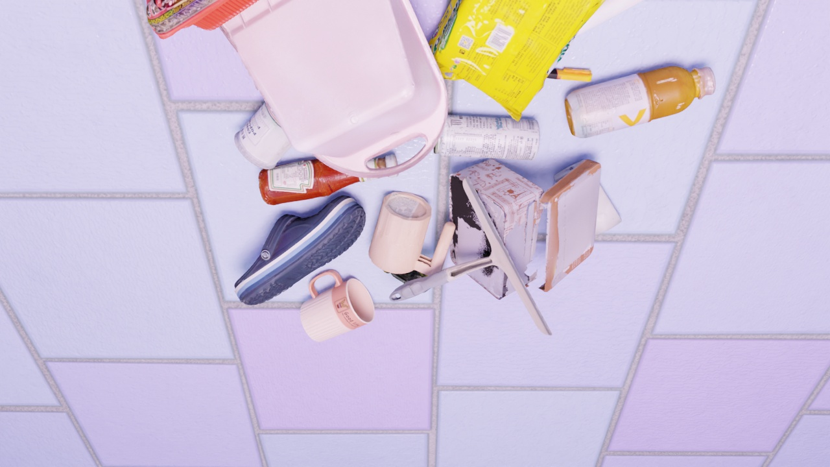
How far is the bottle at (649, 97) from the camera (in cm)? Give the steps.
Endpoints: (566, 116), (715, 79)
Actual size: about 20.7 cm
Apparent size = sqrt((715 - 566)^2 + (116 - 79)^2) = 154 px
Focal length: about 600 px
Depth = focal length * actual size / apparent size = 600 * 20.7 / 154 = 80.6 cm
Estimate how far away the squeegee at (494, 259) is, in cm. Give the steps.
Endpoints: (389, 297), (551, 332)
Actual size: about 24.8 cm
Apparent size = sqrt((551 - 389)^2 + (332 - 297)^2) = 166 px
Depth = focal length * actual size / apparent size = 600 * 24.8 / 166 = 89.6 cm
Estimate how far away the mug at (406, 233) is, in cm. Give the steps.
Endpoints: (419, 196), (396, 276)
Actual size: about 13.2 cm
Apparent size = sqrt((419 - 396)^2 + (276 - 196)^2) = 83 px
Depth = focal length * actual size / apparent size = 600 * 13.2 / 83 = 95.4 cm
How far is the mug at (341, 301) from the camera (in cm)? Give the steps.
Endpoints: (300, 308), (374, 308)
Actual size: about 13.1 cm
Apparent size = 374 - 300 = 74 px
Depth = focal length * actual size / apparent size = 600 * 13.1 / 74 = 106.2 cm
